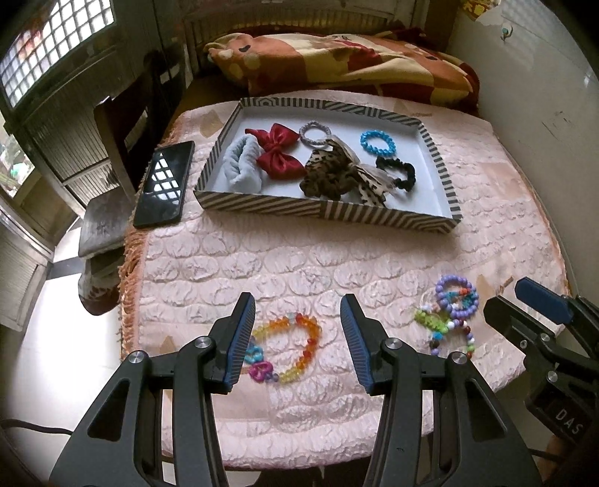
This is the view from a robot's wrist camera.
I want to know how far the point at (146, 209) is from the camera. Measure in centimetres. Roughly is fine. around 26 centimetres
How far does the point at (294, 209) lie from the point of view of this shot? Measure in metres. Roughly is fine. around 0.25 metres
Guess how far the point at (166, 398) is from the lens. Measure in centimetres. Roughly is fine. around 17 centimetres
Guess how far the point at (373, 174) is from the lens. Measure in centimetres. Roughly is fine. around 26 centimetres
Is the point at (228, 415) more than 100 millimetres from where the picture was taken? yep
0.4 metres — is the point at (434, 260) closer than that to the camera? yep
